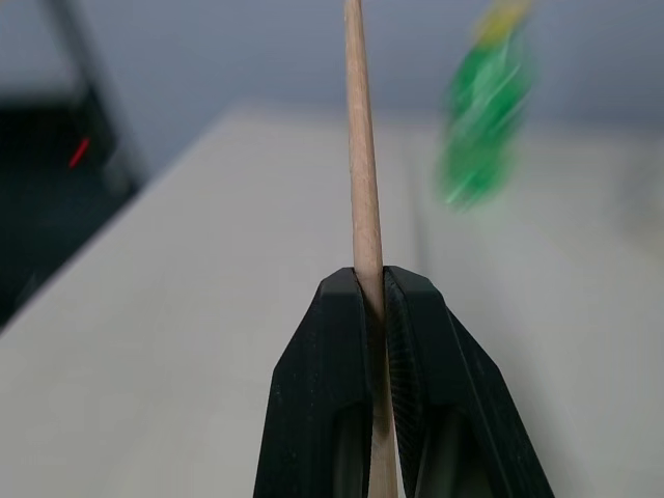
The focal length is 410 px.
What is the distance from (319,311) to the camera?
0.073m

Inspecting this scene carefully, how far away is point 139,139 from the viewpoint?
0.812 m

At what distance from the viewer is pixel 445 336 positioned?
0.220 ft

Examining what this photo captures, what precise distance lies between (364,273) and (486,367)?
34 mm

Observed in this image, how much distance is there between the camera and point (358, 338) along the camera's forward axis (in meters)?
0.067

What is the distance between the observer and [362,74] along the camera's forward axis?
11.5cm

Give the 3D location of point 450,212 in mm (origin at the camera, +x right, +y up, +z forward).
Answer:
(122, 40, 420)

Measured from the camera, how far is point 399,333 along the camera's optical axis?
0.073 m

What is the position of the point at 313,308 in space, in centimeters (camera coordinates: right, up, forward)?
(-0.3, -1.0, 7.4)

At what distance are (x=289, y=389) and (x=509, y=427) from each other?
1.28 inches

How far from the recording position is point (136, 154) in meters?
0.826

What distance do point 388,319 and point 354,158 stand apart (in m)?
0.045

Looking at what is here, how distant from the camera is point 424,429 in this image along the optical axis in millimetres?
60

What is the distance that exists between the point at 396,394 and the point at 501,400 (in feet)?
0.061

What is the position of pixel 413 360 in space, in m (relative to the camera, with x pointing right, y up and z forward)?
(0.013, -0.017, 0.064)

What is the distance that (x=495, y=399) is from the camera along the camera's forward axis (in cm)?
6.1
